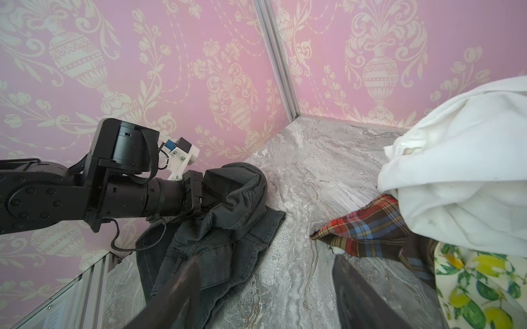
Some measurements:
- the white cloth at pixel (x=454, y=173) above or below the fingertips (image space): above
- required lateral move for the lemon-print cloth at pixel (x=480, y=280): right
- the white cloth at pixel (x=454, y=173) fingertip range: 173 millimeters
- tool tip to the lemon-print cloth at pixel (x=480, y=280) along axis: 54 millimeters
